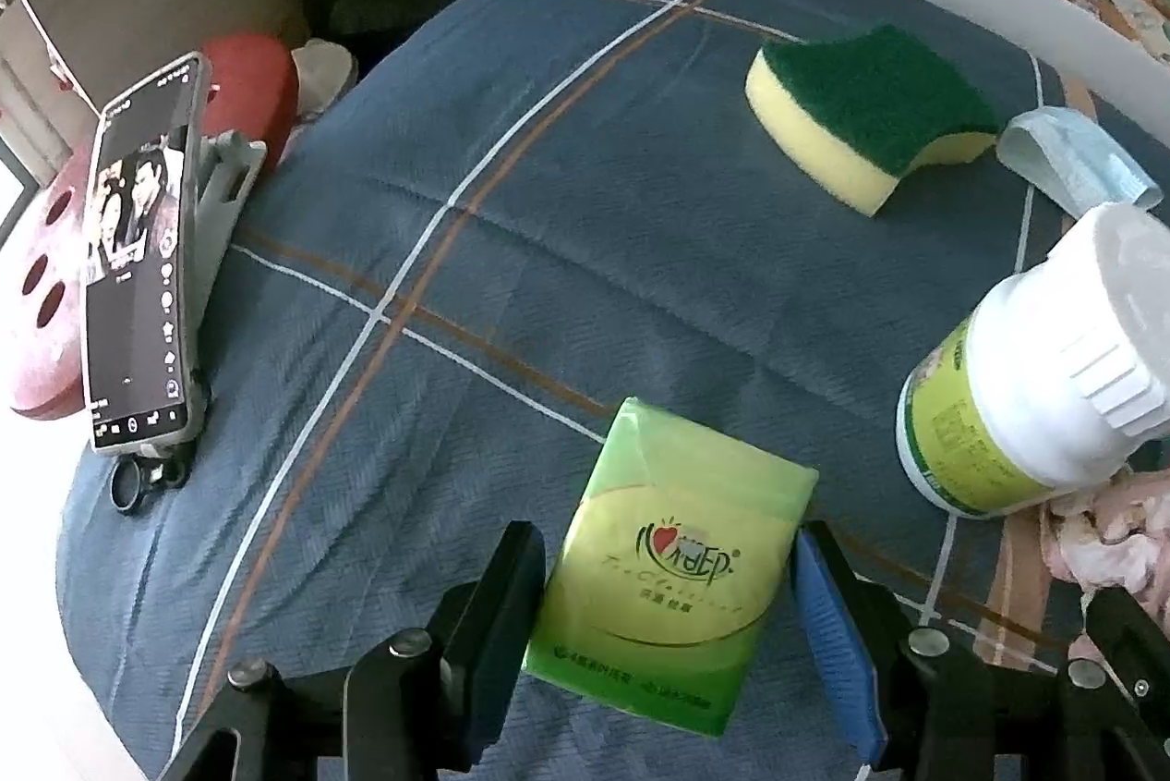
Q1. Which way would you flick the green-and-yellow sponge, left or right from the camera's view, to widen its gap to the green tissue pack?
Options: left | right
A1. right

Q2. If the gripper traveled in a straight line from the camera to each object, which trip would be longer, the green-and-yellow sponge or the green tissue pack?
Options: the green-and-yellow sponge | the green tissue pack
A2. the green-and-yellow sponge

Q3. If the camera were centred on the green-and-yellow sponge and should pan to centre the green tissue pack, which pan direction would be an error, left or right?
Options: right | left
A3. right

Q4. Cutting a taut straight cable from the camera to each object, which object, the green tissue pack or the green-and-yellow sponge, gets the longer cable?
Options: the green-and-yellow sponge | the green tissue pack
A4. the green-and-yellow sponge

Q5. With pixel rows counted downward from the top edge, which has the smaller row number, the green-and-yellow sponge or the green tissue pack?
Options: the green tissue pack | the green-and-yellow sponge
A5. the green-and-yellow sponge

